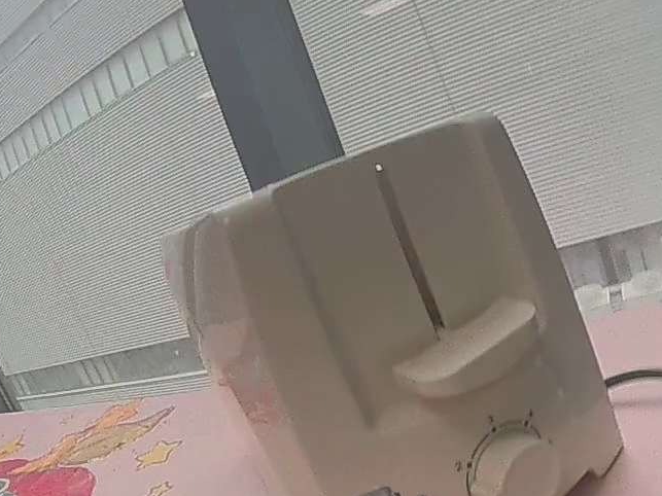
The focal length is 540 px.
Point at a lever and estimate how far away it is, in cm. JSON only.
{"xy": [465, 346], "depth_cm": 17.2}
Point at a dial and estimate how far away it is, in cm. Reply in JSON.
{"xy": [497, 461], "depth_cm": 17.0}
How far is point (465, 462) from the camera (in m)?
0.17
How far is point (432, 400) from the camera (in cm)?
17.2
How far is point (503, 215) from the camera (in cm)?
19.1
